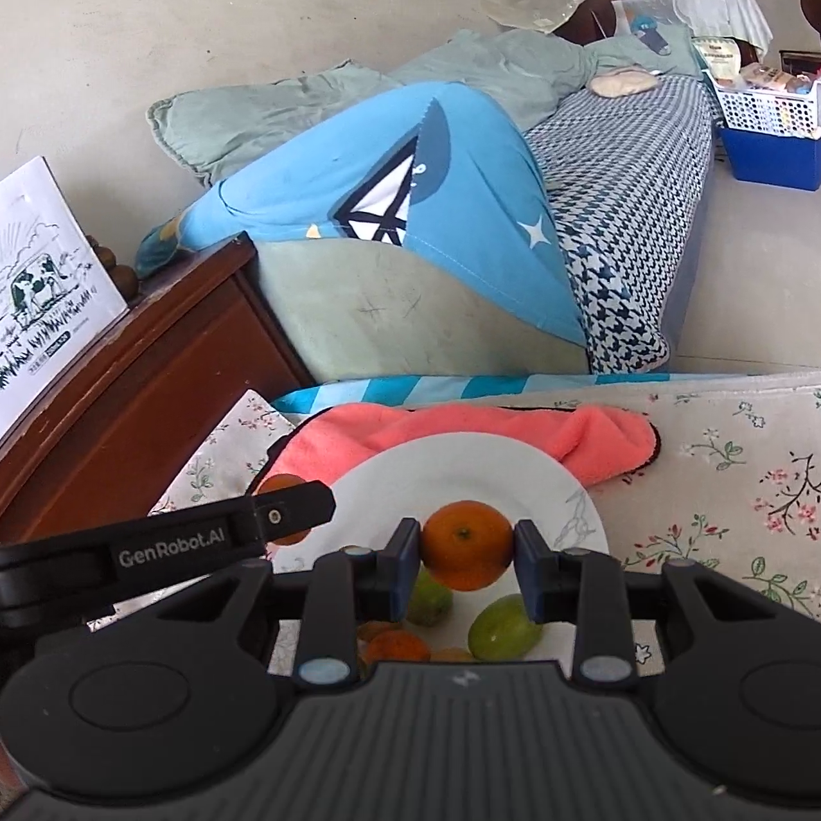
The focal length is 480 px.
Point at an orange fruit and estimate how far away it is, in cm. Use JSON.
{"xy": [465, 541], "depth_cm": 13.0}
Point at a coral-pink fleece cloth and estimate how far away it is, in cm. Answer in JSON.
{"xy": [600, 442], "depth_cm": 26.5}
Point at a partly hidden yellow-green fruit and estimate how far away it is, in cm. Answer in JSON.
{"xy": [501, 633], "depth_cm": 18.8}
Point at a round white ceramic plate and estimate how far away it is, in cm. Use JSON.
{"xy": [426, 474], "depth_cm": 29.4}
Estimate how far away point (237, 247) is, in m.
0.421
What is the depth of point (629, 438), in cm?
26.4
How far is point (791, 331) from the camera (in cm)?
74.8
